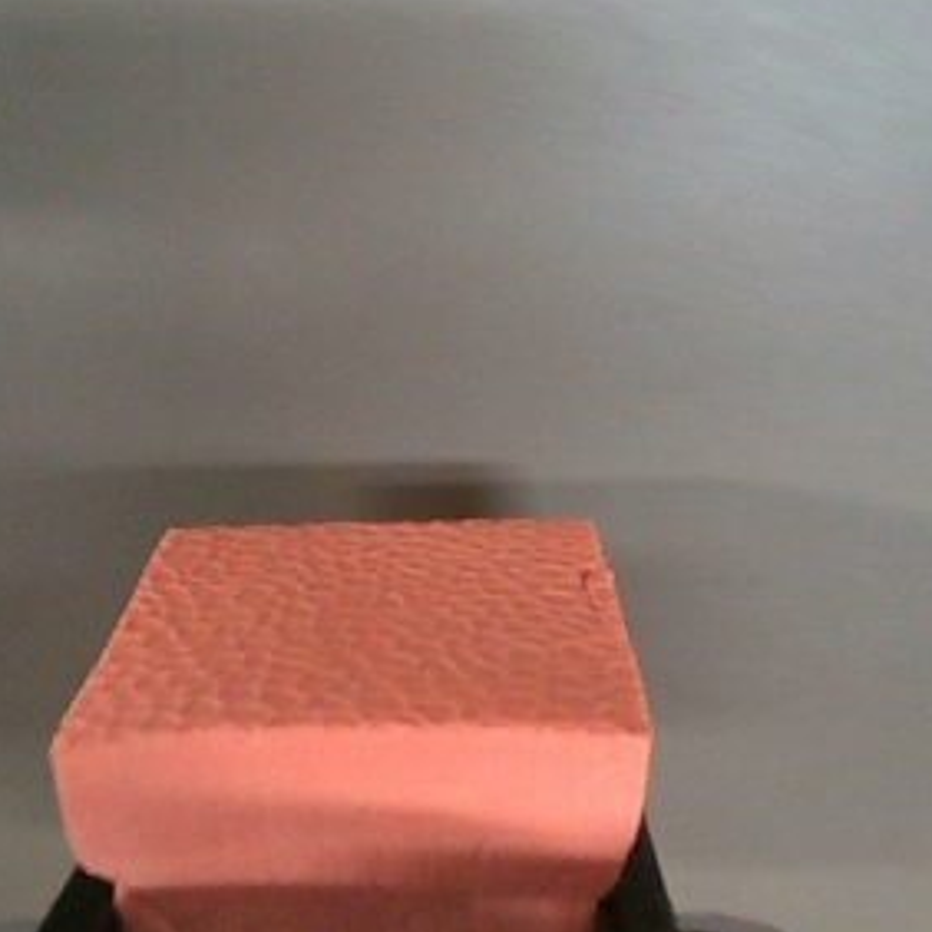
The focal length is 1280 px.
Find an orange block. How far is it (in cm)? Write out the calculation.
Location: (348, 755)
Edge pixels: (74, 849), (626, 849)
Span in the image = 626 - 74 = 552 px
True span ~ 5.6 cm
Depth = focal length * true span / span in the image = 1280 * 5.6 / 552 = 13.0 cm
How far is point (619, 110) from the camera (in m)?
0.197
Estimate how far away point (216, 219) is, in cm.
20.1
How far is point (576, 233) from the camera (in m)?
0.202
